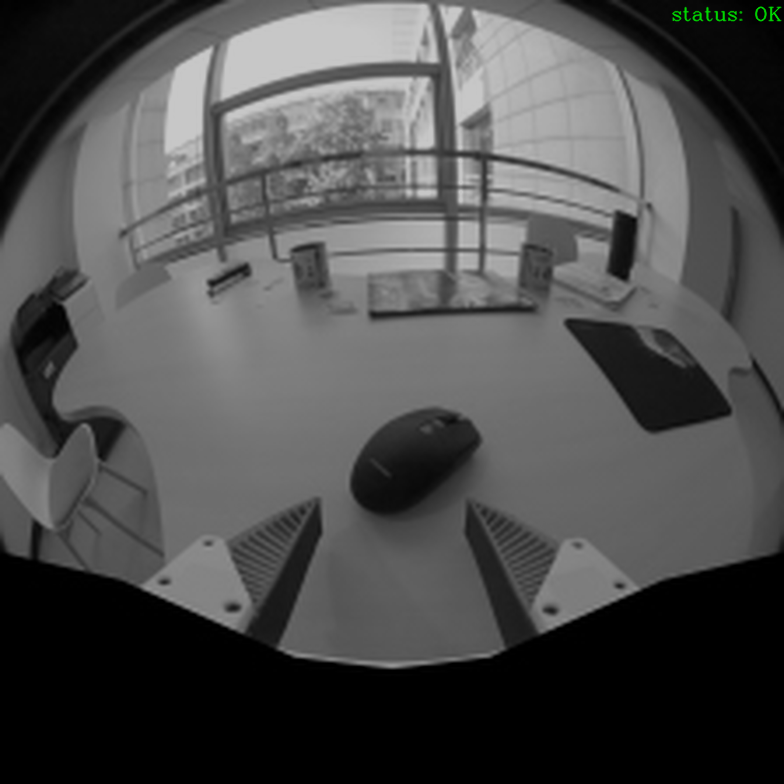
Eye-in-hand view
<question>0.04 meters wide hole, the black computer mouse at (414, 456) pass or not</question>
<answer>no</answer>
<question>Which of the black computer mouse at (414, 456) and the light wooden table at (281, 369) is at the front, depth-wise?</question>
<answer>the black computer mouse</answer>
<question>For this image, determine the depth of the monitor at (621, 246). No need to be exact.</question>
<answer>approx. 0.60 meters</answer>
